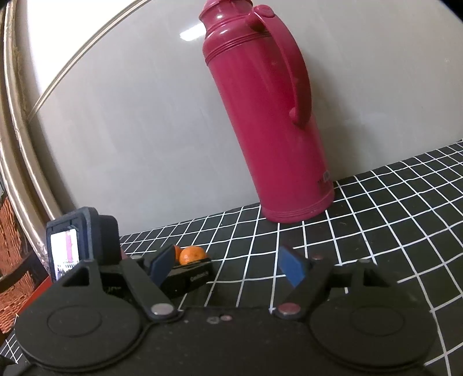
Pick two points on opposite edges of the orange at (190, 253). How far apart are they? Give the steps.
True size ~ 3.6 cm
Opposite edges: (179, 257), (204, 250)
Apparent size = sqrt((204 - 179)**2 + (257 - 250)**2) = 26 px
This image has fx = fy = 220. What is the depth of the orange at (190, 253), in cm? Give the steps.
Depth = focal length * true size / apparent size = 220 * 3.6 / 26 = 30.5 cm
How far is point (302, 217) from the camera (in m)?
0.312
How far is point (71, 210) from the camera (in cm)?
65.0
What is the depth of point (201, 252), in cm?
28.8
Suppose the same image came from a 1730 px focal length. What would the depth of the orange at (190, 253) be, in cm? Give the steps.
Depth = focal length * true size / apparent size = 1730 * 3.6 / 26 = 239.5 cm
